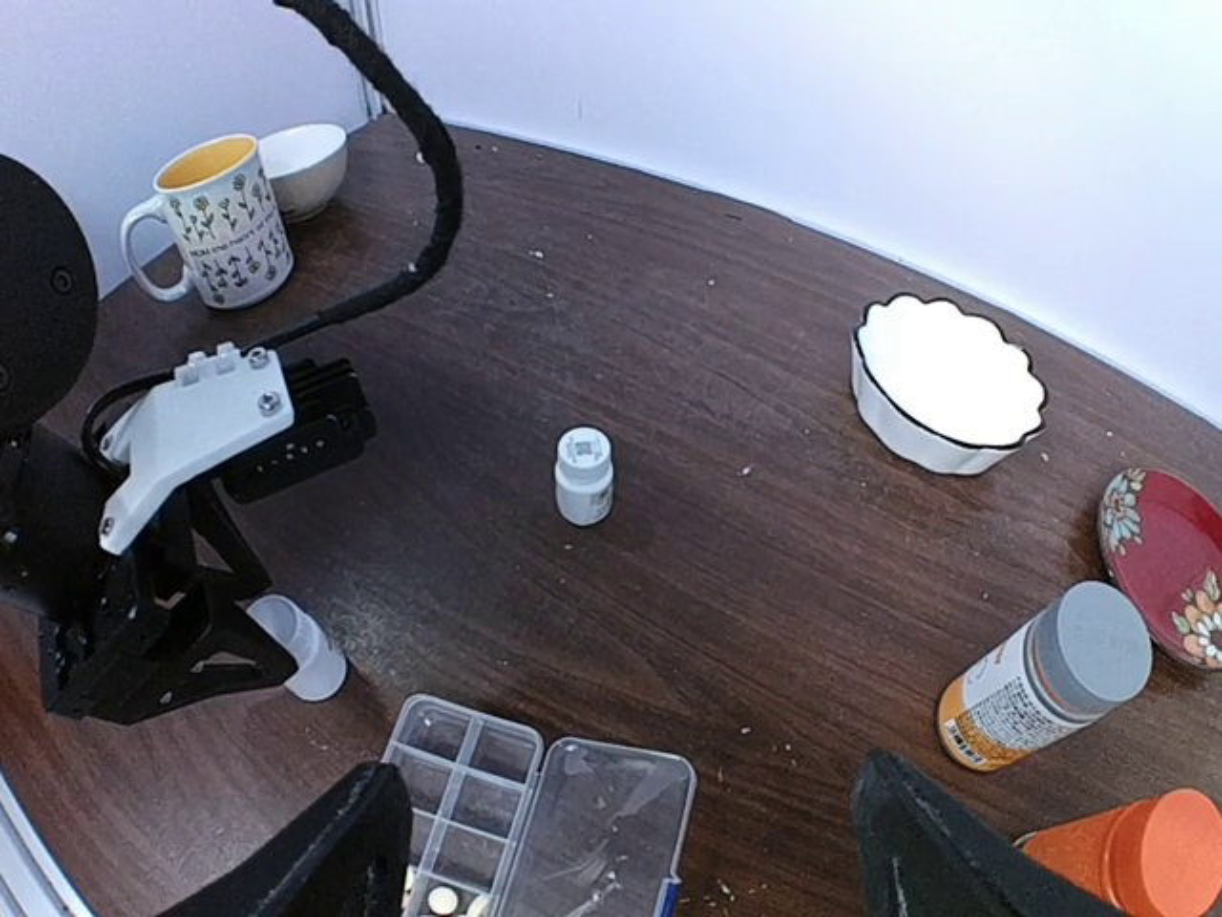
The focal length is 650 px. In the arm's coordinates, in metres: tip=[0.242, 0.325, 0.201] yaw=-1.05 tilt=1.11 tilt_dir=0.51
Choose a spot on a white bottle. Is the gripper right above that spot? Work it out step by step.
White bottle: pixel (583, 453)
Going straight down, the gripper lands at: (620, 868)
Gap right in the image ≈ -0.017 m
Gap up in the image ≈ 0.183 m
Image right, in the arm's axes = (cos(yaw), sin(yaw)) = (cos(-1.05), sin(-1.05)) = (0.498, -0.867)
Image up, in the arm's axes = (-sin(yaw), cos(yaw)) = (0.867, 0.498)
Move = gap right * image right + gap up * image up = -0.017 * (0.498, -0.867) + 0.183 * (0.867, 0.498) = (0.150, 0.106) m
Target = tip + move = (0.242, 0.325) + (0.150, 0.106) = (0.392, 0.431) m
Distance to move = sqrt(0.150^2 + 0.106^2) = 0.184 m
Lined up (within 0.02 m)? 0.184 >= 0.02, so no
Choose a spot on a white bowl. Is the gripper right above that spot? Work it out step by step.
White bowl: pixel (951, 400)
Going straight down, the gripper lands at: (620, 868)
Gap right in the image ≈ 0.227 m
Gap up in the image ≈ 0.267 m
Image right, in the arm's axes = (cos(yaw), sin(yaw)) = (cos(-1.05), sin(-1.05)) = (0.498, -0.867)
Image up, in the arm's axes = (-sin(yaw), cos(yaw)) = (0.867, 0.498)
Move = gap right * image right + gap up * image up = 0.227 * (0.498, -0.867) + 0.267 * (0.867, 0.498) = (0.345, -0.064) m
Target = tip + move = (0.242, 0.325) + (0.345, -0.064) = (0.587, 0.261) m
Distance to move = sqrt(0.345^2 + (-0.064)^2) = 0.351 m
Lined up (within 0.02 m)? 0.351 >= 0.02, so no
